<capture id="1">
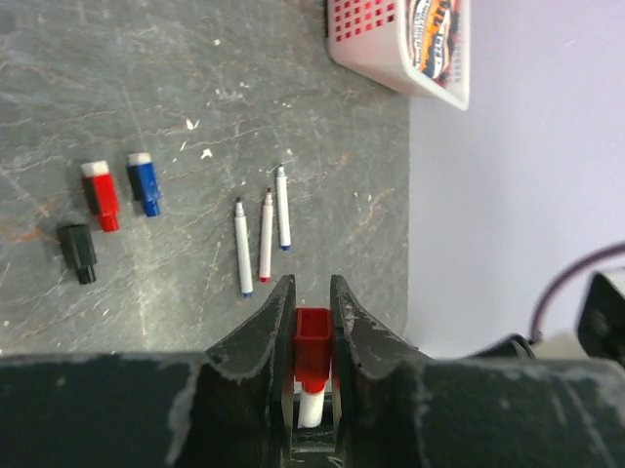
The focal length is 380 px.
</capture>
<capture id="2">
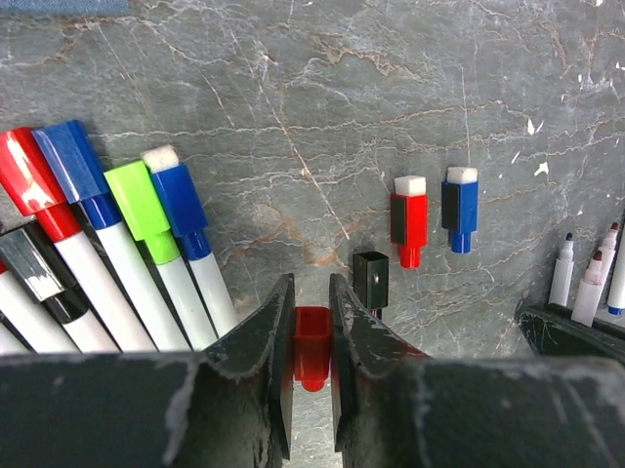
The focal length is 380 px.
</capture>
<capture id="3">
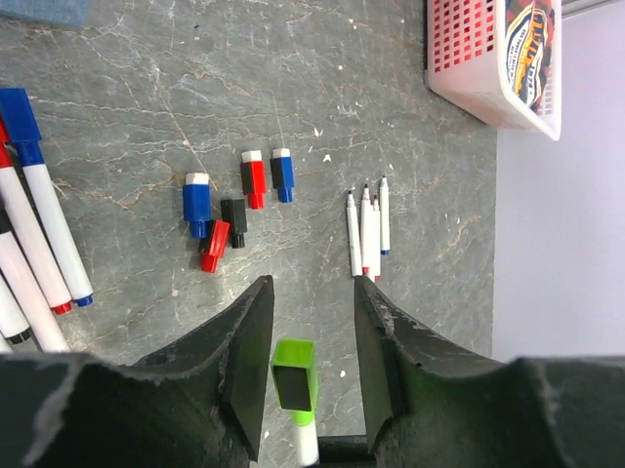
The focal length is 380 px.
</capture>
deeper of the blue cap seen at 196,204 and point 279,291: point 279,291
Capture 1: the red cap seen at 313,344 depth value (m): 0.11
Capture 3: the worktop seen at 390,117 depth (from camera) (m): 0.43
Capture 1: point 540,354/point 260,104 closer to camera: point 540,354
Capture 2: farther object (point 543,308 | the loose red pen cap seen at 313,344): point 543,308
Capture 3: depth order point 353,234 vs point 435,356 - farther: point 353,234
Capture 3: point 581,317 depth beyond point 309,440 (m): 0.51
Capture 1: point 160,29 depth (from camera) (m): 0.26
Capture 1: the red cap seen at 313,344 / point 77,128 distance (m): 0.19
